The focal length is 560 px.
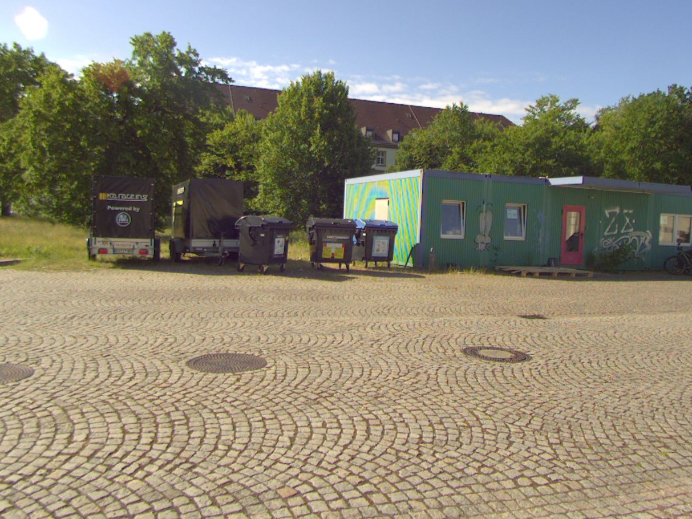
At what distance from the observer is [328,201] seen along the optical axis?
136 ft

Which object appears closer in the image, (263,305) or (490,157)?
(263,305)

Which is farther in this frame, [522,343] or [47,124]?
[47,124]

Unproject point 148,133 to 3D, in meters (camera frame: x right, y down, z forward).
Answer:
(-11.18, -6.84, 31.12)

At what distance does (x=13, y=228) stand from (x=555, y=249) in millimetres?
19895

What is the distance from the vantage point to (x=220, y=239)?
16.2 meters

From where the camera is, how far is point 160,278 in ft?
40.9

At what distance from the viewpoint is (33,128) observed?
97.7 feet

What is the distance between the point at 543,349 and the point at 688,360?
162 centimetres

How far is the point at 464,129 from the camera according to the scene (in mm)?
66712

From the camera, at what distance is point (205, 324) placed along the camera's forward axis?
26.1ft

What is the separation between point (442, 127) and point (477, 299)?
56.7m

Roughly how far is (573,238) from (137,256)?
1562 cm

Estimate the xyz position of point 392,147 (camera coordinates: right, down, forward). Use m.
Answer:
(6.48, -15.31, 79.46)

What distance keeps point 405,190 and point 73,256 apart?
407 inches

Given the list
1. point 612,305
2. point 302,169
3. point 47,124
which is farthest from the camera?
point 302,169

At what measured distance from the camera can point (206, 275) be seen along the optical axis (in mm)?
13285

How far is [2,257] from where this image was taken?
1485 cm

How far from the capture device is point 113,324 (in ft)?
25.7

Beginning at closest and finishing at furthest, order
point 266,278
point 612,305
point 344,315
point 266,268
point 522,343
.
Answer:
1. point 522,343
2. point 344,315
3. point 612,305
4. point 266,278
5. point 266,268

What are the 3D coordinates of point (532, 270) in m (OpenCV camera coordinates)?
(5.56, 0.30, 17.06)

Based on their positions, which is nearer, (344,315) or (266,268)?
(344,315)

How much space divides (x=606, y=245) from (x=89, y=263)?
683 inches
